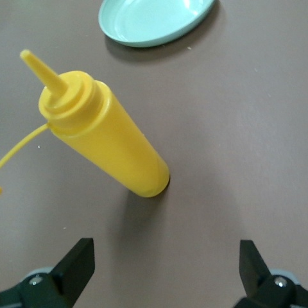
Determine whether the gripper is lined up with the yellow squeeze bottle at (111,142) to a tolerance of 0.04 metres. Nope
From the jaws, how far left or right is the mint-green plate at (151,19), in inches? For the mint-green plate at (151,19): 1.6 inches to the left.
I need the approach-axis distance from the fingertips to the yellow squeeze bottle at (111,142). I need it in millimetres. Roughly 14 millimetres.
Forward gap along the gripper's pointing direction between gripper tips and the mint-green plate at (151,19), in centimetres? Approx. 26.6 centimetres.
